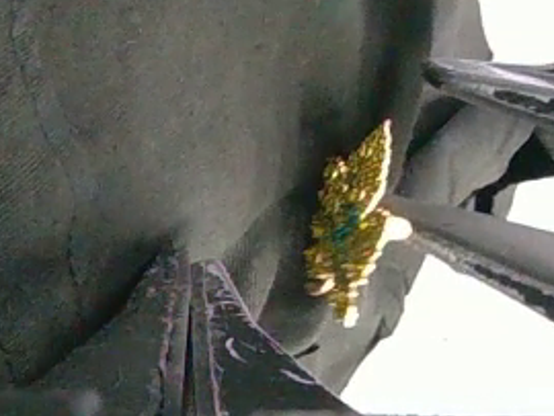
the point at (101,23) depth (from camera): 4.1 inches
camera range to the point at (513,78): 6.7 inches
less depth (the point at (286,169) vs the point at (161,347)): the point at (161,347)
proximity winner the point at (271,273) vs the point at (27,146): the point at (27,146)
the point at (360,230) camera range: 7.3 inches
